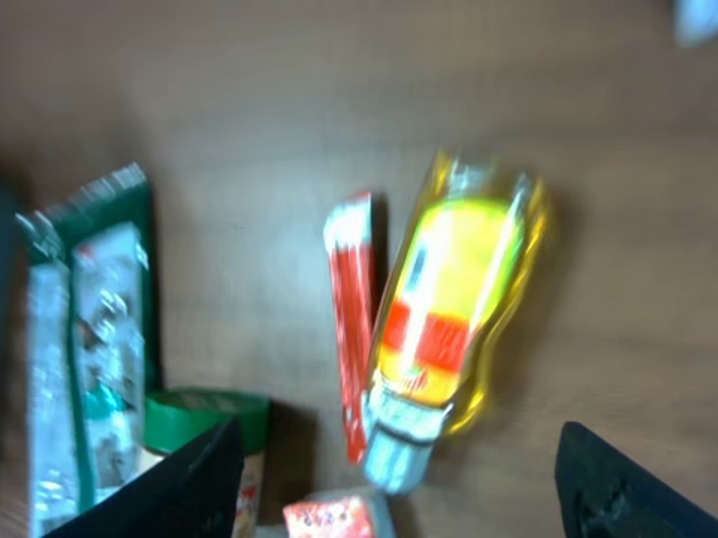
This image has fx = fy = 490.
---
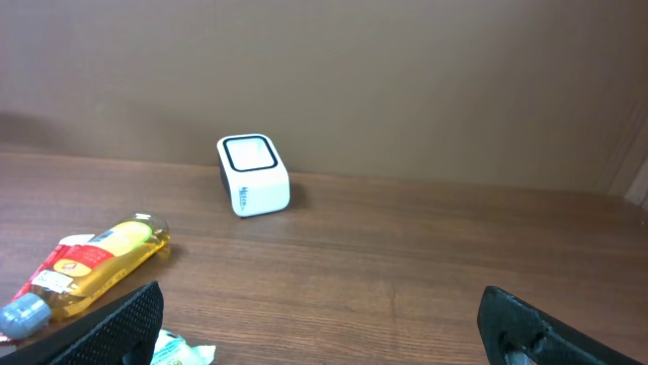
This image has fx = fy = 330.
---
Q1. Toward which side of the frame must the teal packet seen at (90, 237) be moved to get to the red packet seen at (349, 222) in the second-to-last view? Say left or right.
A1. Right.

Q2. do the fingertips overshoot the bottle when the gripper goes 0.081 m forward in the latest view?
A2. No.

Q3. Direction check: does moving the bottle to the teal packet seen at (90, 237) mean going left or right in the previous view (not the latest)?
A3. Left.

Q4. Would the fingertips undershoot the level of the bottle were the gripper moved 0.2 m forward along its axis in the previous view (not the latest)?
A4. No.

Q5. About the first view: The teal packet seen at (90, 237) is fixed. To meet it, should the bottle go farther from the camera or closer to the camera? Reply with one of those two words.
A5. Farther.

